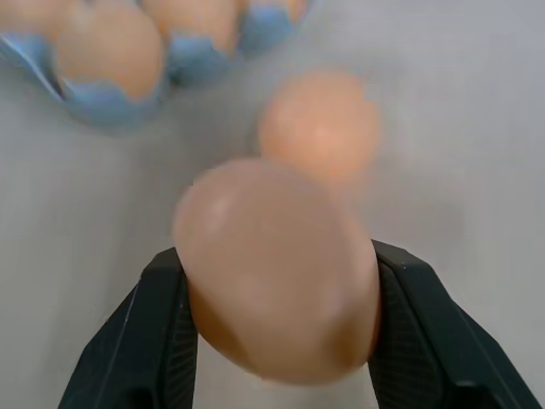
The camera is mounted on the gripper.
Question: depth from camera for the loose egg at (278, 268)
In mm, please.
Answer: It's roughly 72mm from the lens.

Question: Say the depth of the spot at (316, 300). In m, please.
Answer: Somewhere near 0.070m.

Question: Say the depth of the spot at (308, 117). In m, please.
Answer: I'd say 0.138m.

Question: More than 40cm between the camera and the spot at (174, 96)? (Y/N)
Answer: N

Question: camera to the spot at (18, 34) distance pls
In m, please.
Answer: I'd say 0.164m.

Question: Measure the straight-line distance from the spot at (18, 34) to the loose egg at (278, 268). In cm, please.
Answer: It comes to 16.0cm.

